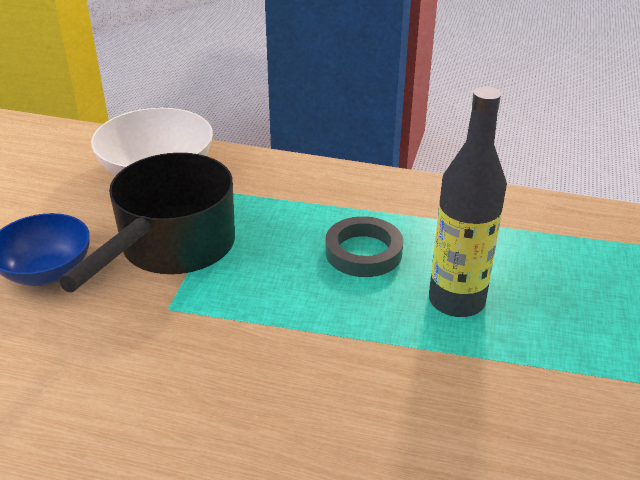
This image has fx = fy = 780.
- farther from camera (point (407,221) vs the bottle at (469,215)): Point (407,221)
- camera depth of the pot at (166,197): 119 centimeters
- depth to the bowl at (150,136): 133 centimeters
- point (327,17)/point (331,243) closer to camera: Point (331,243)
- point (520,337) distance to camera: 98 centimeters
